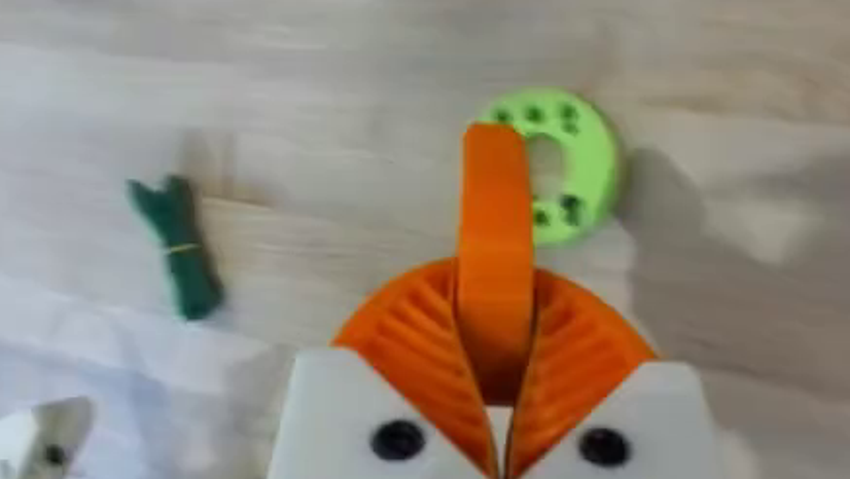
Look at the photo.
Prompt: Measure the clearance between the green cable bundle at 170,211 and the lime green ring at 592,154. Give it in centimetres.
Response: around 21.7 cm

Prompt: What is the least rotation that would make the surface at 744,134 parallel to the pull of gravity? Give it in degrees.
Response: around 90°

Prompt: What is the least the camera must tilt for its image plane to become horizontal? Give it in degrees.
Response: around 23°

